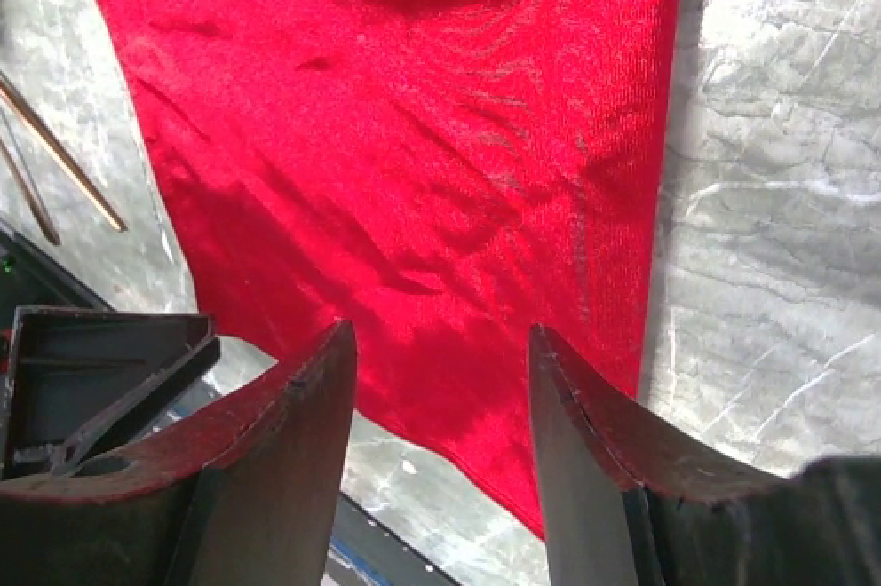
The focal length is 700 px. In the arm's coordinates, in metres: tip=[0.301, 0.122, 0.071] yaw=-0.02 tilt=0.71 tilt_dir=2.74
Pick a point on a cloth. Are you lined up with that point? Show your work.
Cloth: at (396, 45)
Spot straight below the gripper: (577, 227)
Gap right in the image ~ -0.061 m
Gap up in the image ~ 0.037 m
Image right, in the arm's axes = (cos(yaw), sin(yaw)) = (cos(-0.02), sin(-0.02)) = (1.000, -0.020)
Image up, in the arm's axes = (-sin(yaw), cos(yaw)) = (0.020, 1.000)
Move = gap right * image right + gap up * image up = -0.061 * (1.000, -0.020) + 0.037 * (0.020, 1.000) = (-0.060, 0.038) m
Target = tip + move = (0.301, 0.122) + (-0.060, 0.038) = (0.241, 0.160) m
Distance to move = sqrt((-0.060)**2 + 0.038**2) = 0.071 m
Lined up (within 0.02 m)? 0.071 >= 0.02, so no
